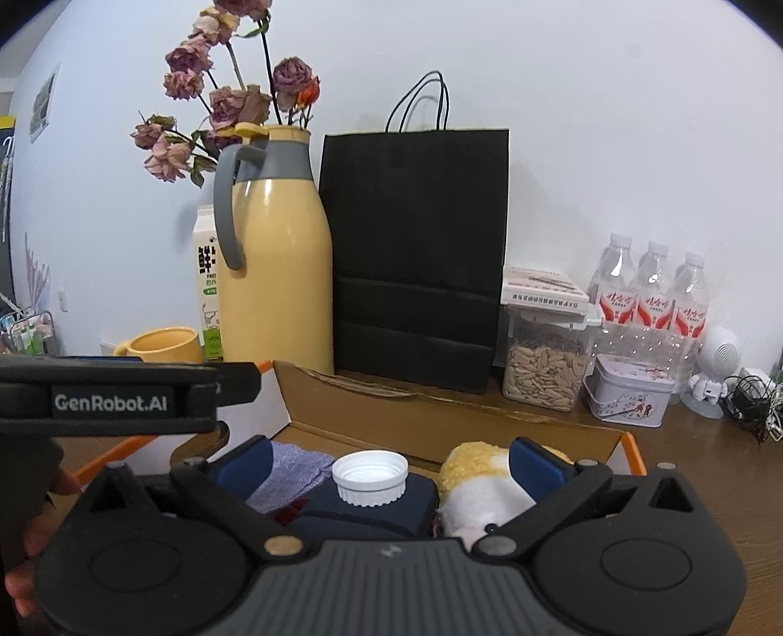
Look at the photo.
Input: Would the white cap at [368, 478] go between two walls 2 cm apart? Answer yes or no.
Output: No
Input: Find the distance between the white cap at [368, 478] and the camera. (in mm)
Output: 185
